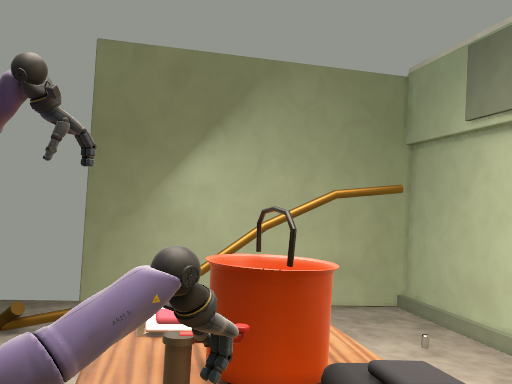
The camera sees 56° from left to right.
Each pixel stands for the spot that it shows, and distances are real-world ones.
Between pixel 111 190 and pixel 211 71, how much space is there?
5.974ft

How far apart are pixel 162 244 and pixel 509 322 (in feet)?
11.973

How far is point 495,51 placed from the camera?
15.257 ft

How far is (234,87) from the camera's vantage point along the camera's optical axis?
580.4 cm

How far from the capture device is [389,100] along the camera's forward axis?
20.467ft

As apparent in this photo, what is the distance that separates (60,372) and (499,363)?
4.280 metres

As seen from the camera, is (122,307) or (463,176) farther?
(463,176)

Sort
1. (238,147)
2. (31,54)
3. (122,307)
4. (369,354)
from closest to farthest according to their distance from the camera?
(122,307), (31,54), (369,354), (238,147)

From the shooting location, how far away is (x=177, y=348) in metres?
0.981

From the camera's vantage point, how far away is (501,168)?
15.321ft

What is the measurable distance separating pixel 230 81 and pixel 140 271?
17.562 ft

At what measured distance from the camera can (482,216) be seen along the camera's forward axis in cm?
489.3

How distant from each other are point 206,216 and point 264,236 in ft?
2.447

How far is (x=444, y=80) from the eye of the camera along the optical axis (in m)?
5.516

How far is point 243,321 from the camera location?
1203 mm

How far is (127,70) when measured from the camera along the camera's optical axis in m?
5.539

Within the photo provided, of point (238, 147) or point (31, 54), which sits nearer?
point (31, 54)

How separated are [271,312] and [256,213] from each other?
4.640 meters

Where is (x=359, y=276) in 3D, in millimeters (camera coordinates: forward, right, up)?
(6098, 1308, -1068)

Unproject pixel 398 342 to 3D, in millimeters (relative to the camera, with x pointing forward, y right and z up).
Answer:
(4476, 1322, -1396)

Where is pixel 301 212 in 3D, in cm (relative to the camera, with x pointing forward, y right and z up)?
(469.8, 44.3, -20.0)

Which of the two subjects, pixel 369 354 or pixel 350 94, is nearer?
pixel 369 354

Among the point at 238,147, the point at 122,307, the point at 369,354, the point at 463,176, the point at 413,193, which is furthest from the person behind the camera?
the point at 413,193
